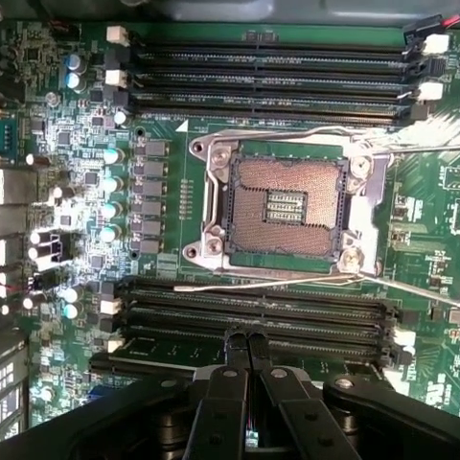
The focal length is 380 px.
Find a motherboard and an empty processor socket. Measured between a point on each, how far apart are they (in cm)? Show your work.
Motherboard: pixel (449, 215), depth ≈ 18.6 cm
Empty processor socket: pixel (283, 207), depth ≈ 19.4 cm
Offset in the image plane ≈ 8.2 cm
Depth offset = 19.4 - 18.6 = 0.8 cm
Distance = √(offset in the image plane² + depth offset²) = √(8.2² + 0.8²) = 8.2 cm
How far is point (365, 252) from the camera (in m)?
0.185
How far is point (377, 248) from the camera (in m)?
0.180
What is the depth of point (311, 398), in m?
0.097
